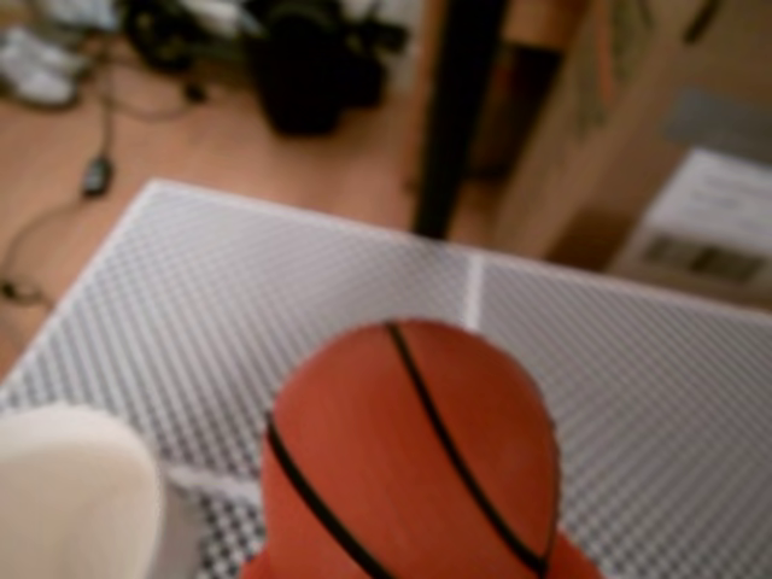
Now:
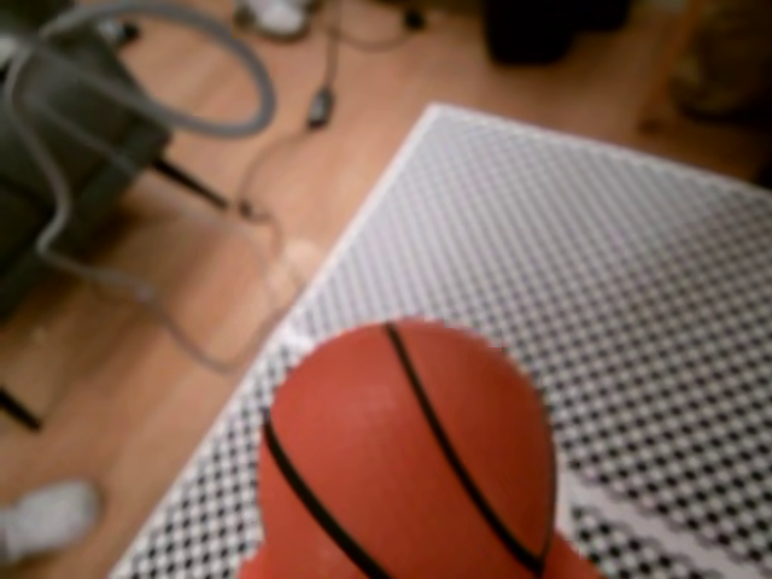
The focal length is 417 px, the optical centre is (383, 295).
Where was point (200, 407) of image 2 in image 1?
out of view
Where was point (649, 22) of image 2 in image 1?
[400, 102]
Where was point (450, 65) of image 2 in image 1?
[235, 136]
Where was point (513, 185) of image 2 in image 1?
[226, 248]
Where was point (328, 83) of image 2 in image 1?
[105, 152]
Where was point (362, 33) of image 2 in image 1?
[141, 103]
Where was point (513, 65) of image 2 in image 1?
[293, 137]
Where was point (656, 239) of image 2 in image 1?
[337, 282]
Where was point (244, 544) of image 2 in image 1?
out of view
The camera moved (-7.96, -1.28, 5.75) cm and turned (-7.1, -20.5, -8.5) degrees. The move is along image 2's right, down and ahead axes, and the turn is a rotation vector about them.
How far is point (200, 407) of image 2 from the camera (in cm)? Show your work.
Match in image 1: out of view, so can't triangulate
Depth by eye ≈ 81.7 cm
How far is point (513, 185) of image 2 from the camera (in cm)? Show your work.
Match in image 1: (226, 248)
Lens distortion: small
With the camera's turn undone = (226, 248) rotated by (7.1, 20.5, 8.5) degrees = (392, 188)
Shift in x = 392 − 513 = -121 px
Pixels from centre = 392 − 383 = 9 px
Depth = (focal length × move right − pixels from centre × move ahead) ÷ shift = (417 × (-7.96) − 9 × 5.75) ÷ (-121) = (-3319.32 − 51.75) ÷ (-121) = -3371.07 ÷ (-121) = 27.9 cm
